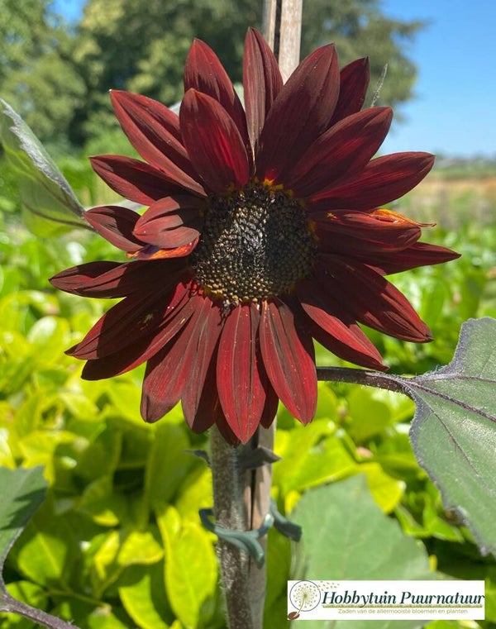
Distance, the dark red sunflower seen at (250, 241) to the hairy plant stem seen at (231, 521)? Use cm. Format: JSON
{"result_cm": 12.2}

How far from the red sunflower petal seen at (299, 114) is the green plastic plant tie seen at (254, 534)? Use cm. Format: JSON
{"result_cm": 17.4}

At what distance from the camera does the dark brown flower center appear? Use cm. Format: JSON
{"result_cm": 31.9}

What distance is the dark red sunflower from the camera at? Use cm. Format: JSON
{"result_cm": 31.9}

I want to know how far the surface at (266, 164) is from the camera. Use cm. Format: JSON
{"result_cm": 30.5}

